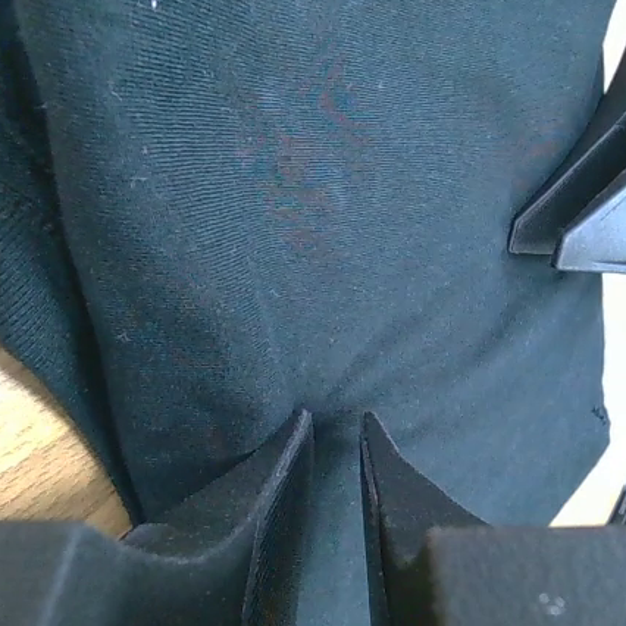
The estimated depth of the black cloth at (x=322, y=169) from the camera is 139 millimeters.
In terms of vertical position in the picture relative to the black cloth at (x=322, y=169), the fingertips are further down.
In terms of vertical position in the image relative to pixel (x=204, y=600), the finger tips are further up.
